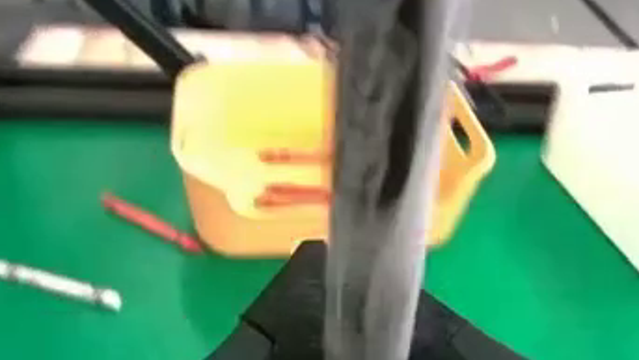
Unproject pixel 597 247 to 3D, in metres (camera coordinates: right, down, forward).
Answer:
(0.202, 0.049, 0.451)

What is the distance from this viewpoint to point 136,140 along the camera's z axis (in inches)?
19.88

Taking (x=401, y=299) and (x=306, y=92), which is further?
(x=306, y=92)

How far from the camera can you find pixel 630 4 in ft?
10.266

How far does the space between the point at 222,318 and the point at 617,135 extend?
0.322 m

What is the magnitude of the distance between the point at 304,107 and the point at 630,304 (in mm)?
268

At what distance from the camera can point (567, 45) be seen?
2.681 metres

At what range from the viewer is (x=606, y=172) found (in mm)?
445

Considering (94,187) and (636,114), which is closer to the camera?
(94,187)

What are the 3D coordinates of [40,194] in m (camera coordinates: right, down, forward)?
(-0.210, 0.011, 0.442)

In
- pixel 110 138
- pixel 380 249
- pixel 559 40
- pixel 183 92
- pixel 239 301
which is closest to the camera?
pixel 380 249

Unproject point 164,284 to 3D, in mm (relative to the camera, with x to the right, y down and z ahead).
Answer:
(-100, 67, 387)

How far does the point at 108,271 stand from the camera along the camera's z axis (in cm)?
39.1

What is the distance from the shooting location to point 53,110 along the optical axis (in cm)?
51.5

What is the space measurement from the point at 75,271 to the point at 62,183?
0.095 meters

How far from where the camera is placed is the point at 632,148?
507mm

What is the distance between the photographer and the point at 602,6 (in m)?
3.080

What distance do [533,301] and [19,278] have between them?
0.333 meters

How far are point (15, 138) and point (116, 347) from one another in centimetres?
24.0

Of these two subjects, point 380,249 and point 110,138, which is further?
point 110,138

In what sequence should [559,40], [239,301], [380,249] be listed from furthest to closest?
[559,40], [239,301], [380,249]

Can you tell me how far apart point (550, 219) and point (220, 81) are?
0.272 m

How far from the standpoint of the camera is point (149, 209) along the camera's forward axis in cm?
43.9
